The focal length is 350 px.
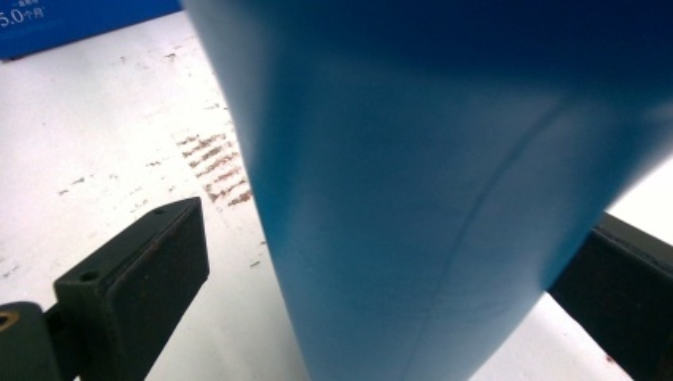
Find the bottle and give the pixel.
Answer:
(429, 173)

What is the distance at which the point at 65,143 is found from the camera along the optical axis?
23.1cm

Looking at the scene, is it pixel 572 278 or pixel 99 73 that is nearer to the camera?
pixel 572 278

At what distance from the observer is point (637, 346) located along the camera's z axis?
0.233ft

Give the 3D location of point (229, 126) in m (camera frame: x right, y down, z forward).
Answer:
(-0.074, -0.044, 0.240)

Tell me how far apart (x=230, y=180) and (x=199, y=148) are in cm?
3.8

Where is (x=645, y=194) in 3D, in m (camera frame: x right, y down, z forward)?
(0.181, 0.003, 0.201)

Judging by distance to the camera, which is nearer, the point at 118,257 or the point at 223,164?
the point at 118,257

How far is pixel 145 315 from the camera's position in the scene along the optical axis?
67 millimetres

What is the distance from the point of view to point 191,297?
3.39 inches

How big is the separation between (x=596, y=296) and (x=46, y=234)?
24.3 centimetres

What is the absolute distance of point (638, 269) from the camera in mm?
69

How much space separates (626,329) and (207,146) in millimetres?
221

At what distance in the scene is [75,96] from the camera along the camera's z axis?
0.868ft

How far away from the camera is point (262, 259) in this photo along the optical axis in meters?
0.176

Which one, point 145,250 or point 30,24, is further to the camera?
point 30,24

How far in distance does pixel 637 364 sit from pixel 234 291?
0.146 meters

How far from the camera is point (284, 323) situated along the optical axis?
0.156 metres
